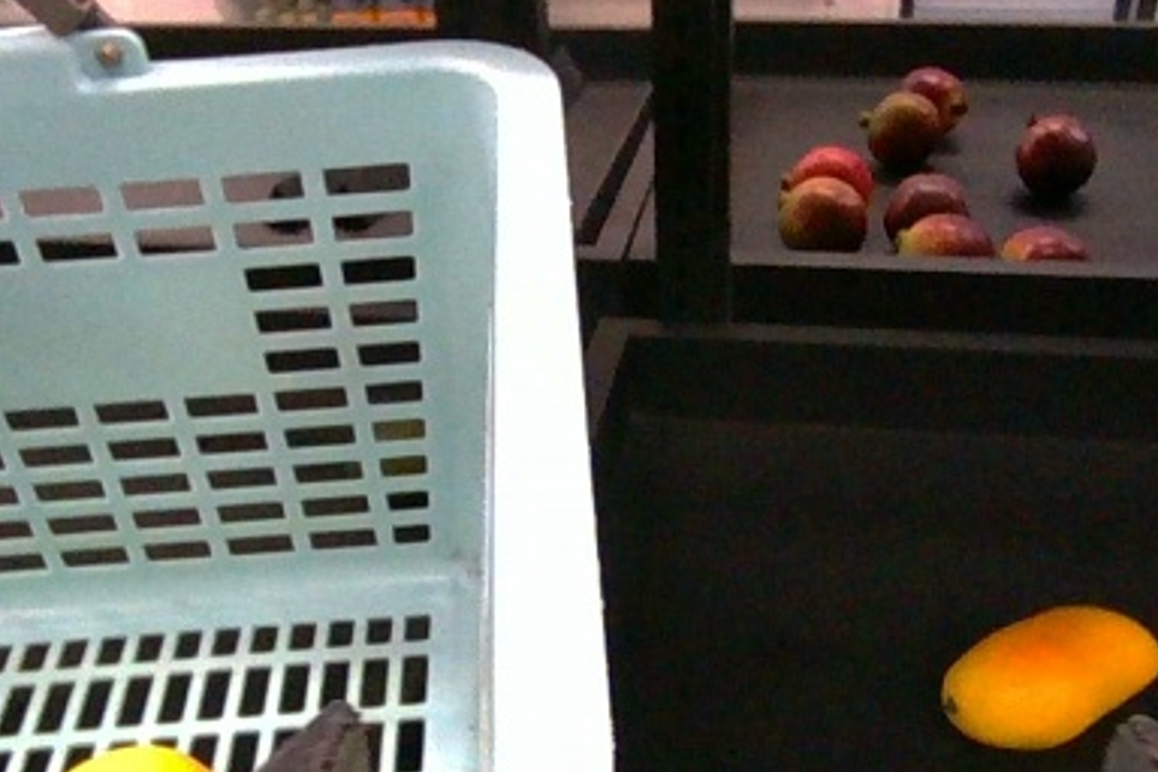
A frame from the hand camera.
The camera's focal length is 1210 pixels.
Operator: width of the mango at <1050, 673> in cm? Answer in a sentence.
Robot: The span of the mango at <1050, 673> from edge to edge is 6.2 centimetres.
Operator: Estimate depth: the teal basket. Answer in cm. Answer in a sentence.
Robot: Looking through the camera, the teal basket is about 38.4 centimetres away.
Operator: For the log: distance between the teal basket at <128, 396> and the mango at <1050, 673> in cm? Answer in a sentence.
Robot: The segment joining the teal basket at <128, 396> and the mango at <1050, 673> has a length of 42.7 centimetres.
